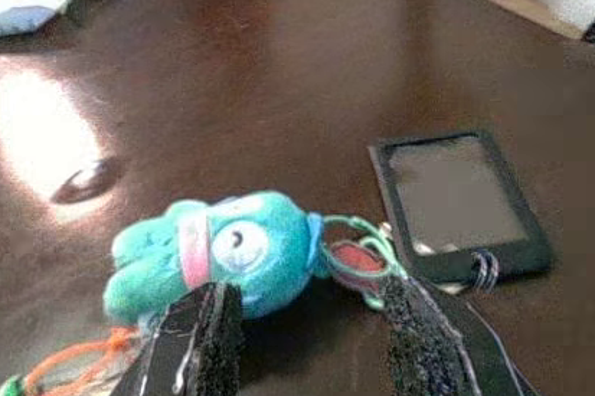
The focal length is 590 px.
[request] Sorting the fluffy turquoise plush keychain and the black tablet by pixel x in ascending order, which comes first, the fluffy turquoise plush keychain or the black tablet?
[reply] the fluffy turquoise plush keychain
[request] Which direction would be a mistaken instruction for sliding from the black tablet over to the fluffy turquoise plush keychain in this image, right or left?
[reply] right
